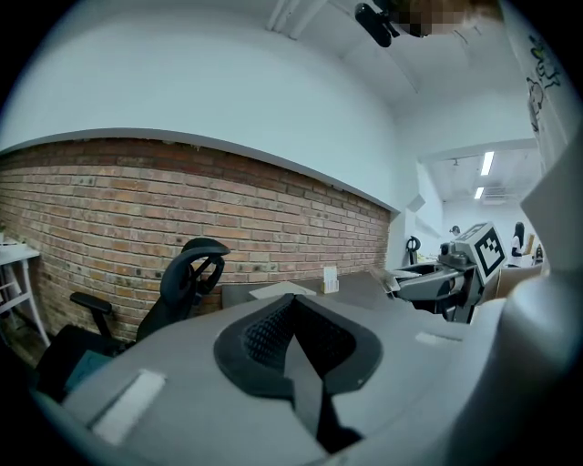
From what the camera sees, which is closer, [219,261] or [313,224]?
[219,261]

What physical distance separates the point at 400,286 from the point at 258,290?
51.0 cm

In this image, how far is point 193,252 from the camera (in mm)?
228

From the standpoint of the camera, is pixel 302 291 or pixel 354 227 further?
pixel 354 227

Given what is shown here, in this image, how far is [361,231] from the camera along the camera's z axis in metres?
1.157

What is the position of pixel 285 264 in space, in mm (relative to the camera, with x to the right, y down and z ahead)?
(-44, 200, 797)

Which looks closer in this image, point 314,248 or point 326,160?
point 326,160

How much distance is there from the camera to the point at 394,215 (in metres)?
1.415

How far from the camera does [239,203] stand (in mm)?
653

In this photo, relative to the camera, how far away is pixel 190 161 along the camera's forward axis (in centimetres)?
52.2

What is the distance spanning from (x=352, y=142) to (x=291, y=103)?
1.697ft

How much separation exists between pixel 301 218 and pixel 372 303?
0.605 metres

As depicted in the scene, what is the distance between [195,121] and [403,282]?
0.797m

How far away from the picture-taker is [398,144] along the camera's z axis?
133.9cm

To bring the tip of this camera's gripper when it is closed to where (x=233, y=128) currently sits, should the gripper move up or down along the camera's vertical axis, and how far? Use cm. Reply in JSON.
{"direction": "up", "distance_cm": 49.3}

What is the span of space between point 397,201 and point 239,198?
156.2cm

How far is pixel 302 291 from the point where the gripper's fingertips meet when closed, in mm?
521

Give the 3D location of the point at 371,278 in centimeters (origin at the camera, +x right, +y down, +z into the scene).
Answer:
(61.6, 38.3, 97.0)

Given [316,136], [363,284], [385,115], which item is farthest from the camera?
[385,115]

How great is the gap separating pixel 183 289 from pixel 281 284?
1.469ft

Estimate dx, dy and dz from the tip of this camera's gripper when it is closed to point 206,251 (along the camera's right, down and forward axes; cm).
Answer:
(-18.1, -1.1, 13.7)

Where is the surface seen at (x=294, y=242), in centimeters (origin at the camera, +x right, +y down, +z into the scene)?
(1.0, 7.2, 81.9)

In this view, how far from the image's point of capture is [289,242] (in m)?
0.802

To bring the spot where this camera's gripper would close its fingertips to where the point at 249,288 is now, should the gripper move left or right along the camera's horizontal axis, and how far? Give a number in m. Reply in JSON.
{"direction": "left", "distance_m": 0.227}

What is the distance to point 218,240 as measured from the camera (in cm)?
61.2

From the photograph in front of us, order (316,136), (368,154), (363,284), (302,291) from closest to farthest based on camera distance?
(302,291)
(316,136)
(363,284)
(368,154)

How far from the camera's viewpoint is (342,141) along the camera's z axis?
31.98 inches
